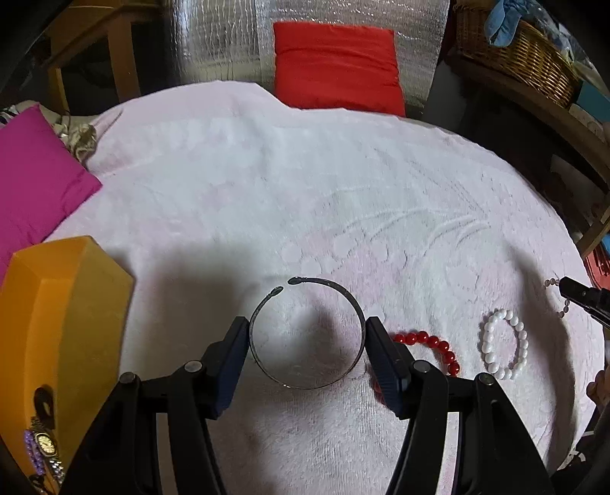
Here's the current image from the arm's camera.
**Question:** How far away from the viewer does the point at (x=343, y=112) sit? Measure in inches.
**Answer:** Close to 17 in.

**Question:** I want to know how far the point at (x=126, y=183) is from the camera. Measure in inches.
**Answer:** 11 in, roughly.

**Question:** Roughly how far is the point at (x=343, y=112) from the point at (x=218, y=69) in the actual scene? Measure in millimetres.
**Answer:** Estimated: 581 mm.

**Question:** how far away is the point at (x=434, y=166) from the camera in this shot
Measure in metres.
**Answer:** Depth: 0.30 m.

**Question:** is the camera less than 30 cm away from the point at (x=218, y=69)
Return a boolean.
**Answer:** False

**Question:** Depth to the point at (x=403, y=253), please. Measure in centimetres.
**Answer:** Estimated at 19 cm.

